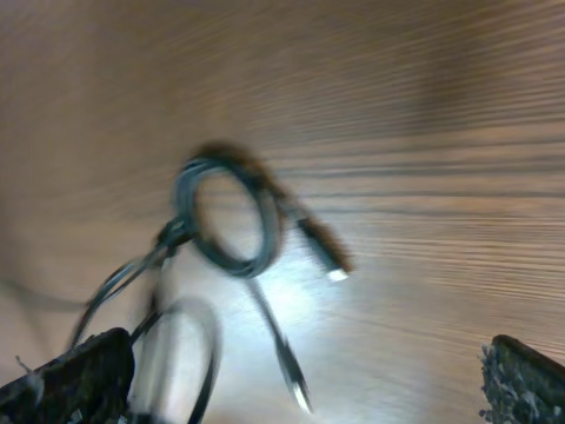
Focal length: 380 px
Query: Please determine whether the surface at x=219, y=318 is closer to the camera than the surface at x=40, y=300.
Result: Yes.
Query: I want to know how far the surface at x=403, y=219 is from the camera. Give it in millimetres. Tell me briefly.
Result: The range from the camera to the surface at x=403, y=219 is 179 millimetres.
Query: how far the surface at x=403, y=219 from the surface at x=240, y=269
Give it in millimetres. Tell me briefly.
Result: The real-world distance between the surface at x=403, y=219 and the surface at x=240, y=269 is approximately 135 millimetres.
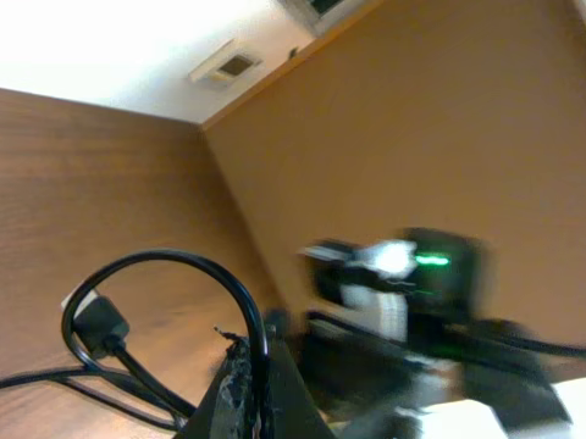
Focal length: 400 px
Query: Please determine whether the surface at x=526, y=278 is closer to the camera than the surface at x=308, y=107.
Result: Yes.
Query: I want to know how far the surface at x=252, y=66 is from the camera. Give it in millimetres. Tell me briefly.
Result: The range from the camera to the surface at x=252, y=66 is 865 millimetres.
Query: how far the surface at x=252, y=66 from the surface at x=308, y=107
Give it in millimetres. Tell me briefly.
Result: The real-world distance between the surface at x=252, y=66 and the surface at x=308, y=107 is approximately 165 millimetres.
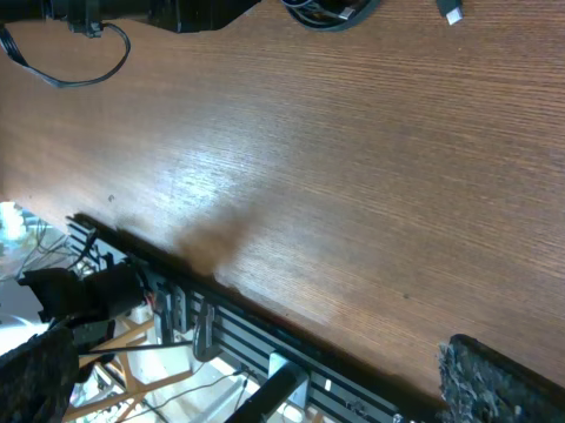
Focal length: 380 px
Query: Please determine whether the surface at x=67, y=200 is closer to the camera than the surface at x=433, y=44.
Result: No.
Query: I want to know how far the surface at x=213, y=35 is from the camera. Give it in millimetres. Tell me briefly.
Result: The range from the camera to the surface at x=213, y=35 is 346 millimetres.
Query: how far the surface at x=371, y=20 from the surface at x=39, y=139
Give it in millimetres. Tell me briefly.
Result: The real-world distance between the surface at x=371, y=20 and the surface at x=39, y=139 is approximately 596 millimetres.
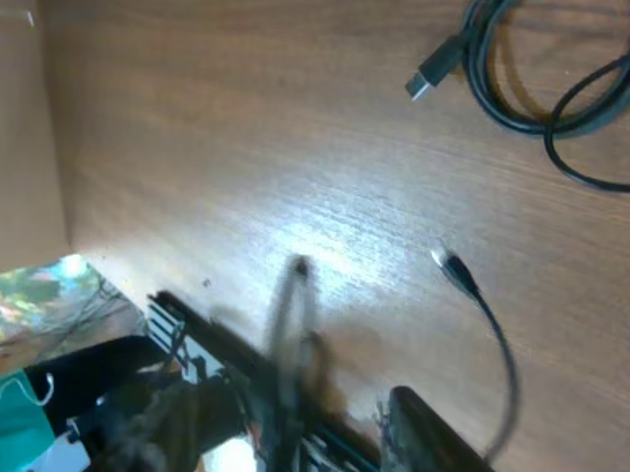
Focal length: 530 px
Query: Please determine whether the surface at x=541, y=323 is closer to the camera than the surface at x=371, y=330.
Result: Yes.
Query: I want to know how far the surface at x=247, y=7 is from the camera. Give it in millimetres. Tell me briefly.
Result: The range from the camera to the surface at x=247, y=7 is 416 millimetres.
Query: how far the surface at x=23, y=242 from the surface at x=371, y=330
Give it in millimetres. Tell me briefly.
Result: The real-world distance between the surface at x=23, y=242 and the surface at x=371, y=330 is approximately 714 millimetres.
